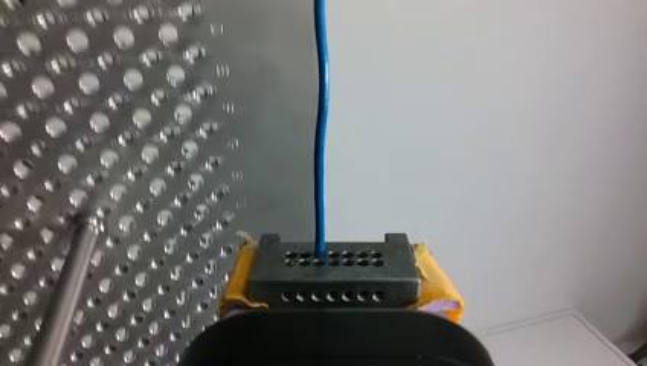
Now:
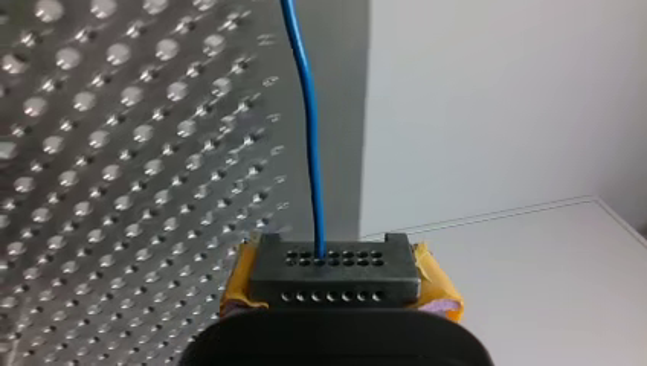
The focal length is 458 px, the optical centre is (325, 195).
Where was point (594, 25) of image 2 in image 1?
[543, 169]
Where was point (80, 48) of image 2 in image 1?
[136, 353]
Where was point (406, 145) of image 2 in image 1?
hidden
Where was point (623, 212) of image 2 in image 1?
[603, 324]
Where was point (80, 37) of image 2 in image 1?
[137, 347]
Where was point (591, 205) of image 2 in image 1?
[570, 320]
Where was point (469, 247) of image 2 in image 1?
out of view
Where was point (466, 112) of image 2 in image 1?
[440, 246]
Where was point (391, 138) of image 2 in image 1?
hidden
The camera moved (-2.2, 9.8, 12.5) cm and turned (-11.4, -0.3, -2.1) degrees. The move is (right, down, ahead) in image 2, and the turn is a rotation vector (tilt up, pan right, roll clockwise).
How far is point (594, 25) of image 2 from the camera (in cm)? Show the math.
In image 1: (543, 169)
Lens distortion: small
With the camera's turn undone = (543, 169) rotated by (11.4, 0.3, 2.1) degrees = (555, 84)
Parallax in y = 84 - 25 = 59 px
Pixels from centre = 84 - 195 = -111 px
Depth = (focal length * move down - pixels from centre * move ahead) / parallax = (458 * 9.8 - (-111) * 12.5) / 59 = (4488.4 - (-1387.5)) / 59 = 5875.9 / 59 = 99.6 cm
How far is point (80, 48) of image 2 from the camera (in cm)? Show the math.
In image 1: (136, 353)
Lens distortion: small
With the camera's turn undone = (136, 353) rotated by (11.4, 0.3, 2.1) degrees = (143, 250)
Parallax in y = 250 - 48 = 202 px
Pixels from centre = 250 - 195 = 55 px
Depth = (focal length * move down - pixels from centre * move ahead) / parallax = (458 * 9.8 - 55 * 12.5) / 202 = (4488.4 - 687.5) / 202 = 3800.9 / 202 = 18.8 cm
